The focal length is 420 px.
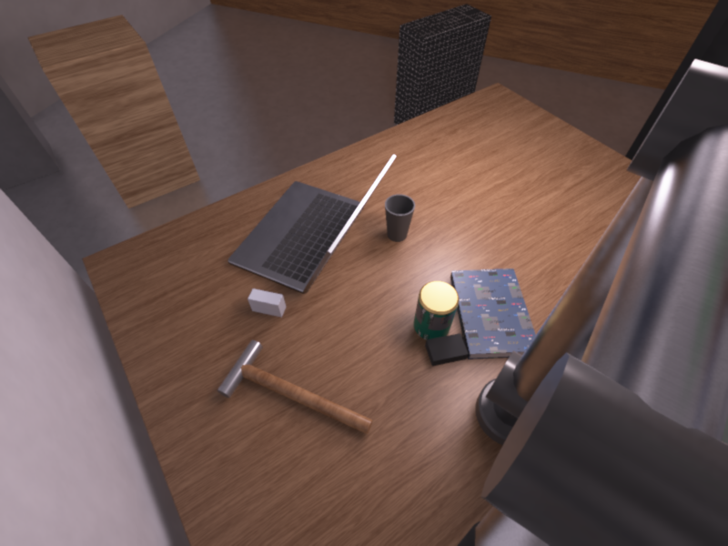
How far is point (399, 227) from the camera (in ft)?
3.102

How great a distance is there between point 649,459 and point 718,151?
0.216 m

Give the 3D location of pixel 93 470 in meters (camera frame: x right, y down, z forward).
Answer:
(-0.347, 0.254, 0.536)

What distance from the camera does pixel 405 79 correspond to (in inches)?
99.16

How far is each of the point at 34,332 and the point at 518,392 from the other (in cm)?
70.0

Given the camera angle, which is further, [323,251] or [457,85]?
[457,85]

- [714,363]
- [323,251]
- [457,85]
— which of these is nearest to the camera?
[714,363]

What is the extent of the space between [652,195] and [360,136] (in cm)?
259.5

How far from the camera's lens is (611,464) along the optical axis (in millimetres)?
170

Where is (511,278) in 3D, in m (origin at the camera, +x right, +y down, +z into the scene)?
(0.318, 0.011, 0.899)

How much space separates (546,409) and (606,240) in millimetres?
288

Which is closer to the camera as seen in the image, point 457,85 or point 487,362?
point 487,362

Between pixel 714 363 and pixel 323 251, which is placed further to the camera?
pixel 323 251

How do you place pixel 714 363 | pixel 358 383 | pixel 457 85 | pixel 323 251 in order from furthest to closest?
pixel 457 85 → pixel 323 251 → pixel 358 383 → pixel 714 363

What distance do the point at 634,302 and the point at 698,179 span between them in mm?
102

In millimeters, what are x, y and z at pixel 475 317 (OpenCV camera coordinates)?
(224, 89, 840)

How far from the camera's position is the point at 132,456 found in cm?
69.7

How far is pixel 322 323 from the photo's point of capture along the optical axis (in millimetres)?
858

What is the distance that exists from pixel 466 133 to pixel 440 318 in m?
0.725

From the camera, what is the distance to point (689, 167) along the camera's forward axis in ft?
0.893

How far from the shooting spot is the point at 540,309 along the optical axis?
2.881 feet

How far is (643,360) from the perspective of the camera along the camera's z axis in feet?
0.668

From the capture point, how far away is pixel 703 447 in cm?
17.6
